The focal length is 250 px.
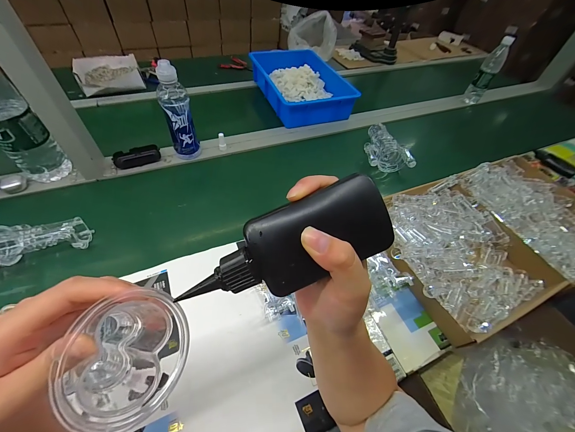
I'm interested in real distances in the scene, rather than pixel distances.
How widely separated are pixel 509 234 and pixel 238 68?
1130 millimetres

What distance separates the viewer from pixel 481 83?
3.322 feet

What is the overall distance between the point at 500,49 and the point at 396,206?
0.900 m

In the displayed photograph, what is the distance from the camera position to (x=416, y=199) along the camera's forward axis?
58.9cm

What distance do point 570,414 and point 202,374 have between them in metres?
0.751

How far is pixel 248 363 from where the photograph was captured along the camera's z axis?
39.5 centimetres

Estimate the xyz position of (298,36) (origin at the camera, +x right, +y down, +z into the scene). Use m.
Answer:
(0.051, -0.816, 1.137)

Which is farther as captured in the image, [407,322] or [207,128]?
[207,128]

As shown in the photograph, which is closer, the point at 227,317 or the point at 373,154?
the point at 227,317

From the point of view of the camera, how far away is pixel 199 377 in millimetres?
375

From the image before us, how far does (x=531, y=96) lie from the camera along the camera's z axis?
58.92 inches

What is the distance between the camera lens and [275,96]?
0.826 metres

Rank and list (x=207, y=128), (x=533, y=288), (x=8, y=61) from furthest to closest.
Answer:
(x=207, y=128)
(x=533, y=288)
(x=8, y=61)

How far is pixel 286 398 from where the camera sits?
37.2cm

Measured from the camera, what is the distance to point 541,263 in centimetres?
49.9

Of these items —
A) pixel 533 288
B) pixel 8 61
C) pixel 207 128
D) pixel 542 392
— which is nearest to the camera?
pixel 8 61

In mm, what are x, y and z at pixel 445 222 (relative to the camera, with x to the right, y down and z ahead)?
(339, 13, 536)

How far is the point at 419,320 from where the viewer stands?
18.07 inches

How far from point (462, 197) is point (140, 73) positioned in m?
1.099

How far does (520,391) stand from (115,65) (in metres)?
1.587

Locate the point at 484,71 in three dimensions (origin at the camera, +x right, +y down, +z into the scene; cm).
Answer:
(78.6, -57.5, 99.6)

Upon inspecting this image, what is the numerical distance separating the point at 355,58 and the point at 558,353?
1.353 metres

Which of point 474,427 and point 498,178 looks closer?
point 474,427
